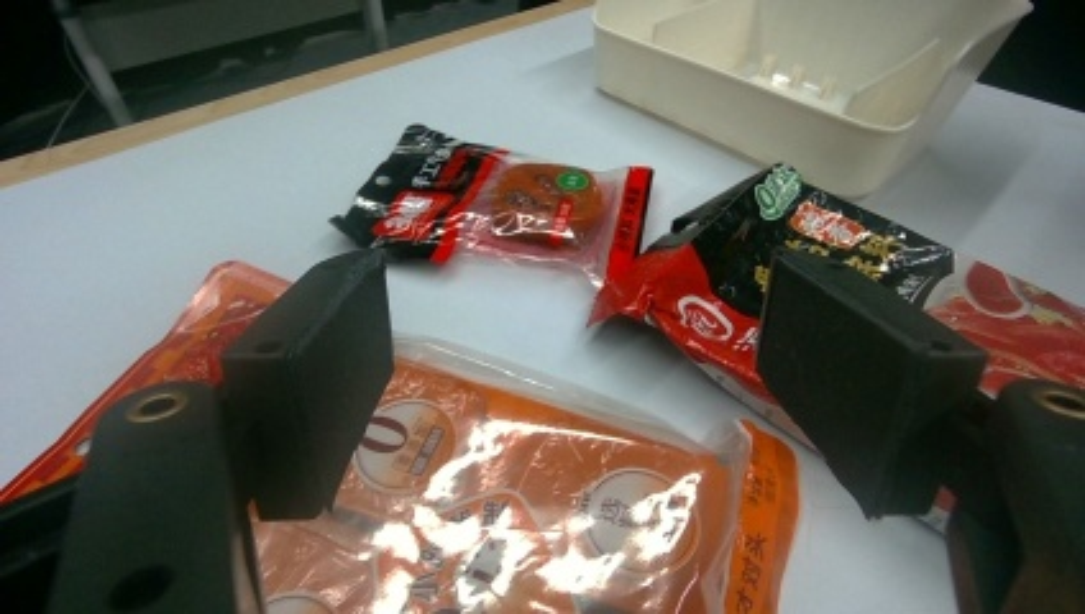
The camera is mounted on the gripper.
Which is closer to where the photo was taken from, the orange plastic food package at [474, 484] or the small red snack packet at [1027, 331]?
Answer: orange plastic food package
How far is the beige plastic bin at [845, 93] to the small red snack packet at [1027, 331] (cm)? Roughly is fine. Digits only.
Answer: 27
